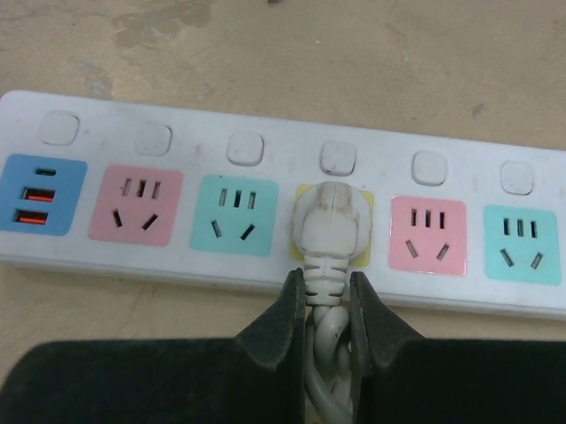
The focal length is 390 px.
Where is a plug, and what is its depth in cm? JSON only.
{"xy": [332, 208], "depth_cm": 14.1}
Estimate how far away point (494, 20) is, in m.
0.240
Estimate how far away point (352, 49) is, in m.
0.229
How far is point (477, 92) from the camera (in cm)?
22.5
